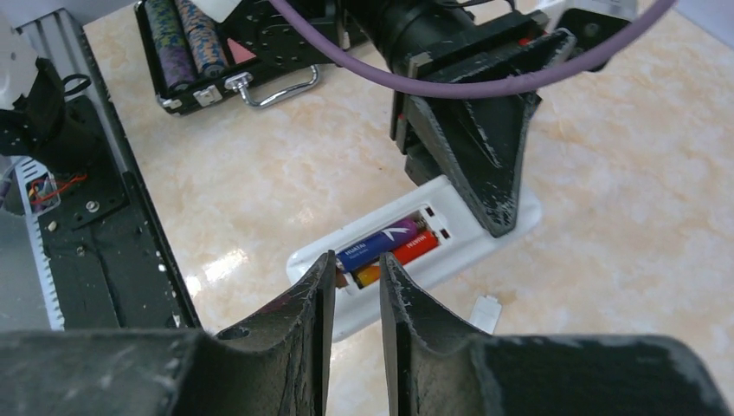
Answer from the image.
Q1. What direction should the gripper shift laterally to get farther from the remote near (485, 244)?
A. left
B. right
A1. A

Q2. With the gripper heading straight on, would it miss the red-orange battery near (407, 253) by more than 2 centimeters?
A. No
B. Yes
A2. B

